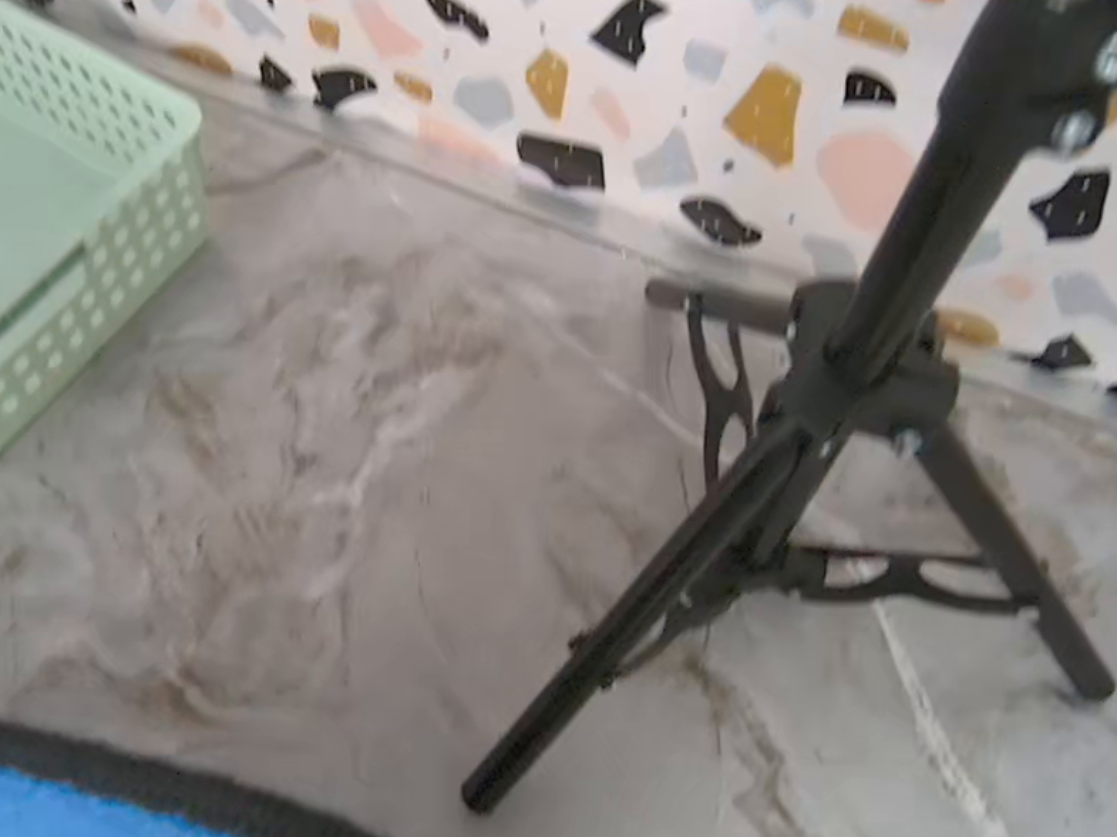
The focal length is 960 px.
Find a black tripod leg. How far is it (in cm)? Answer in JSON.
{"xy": [746, 491], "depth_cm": 32.8}
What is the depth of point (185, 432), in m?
0.483
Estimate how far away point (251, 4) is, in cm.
58.3
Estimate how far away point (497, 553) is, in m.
0.454
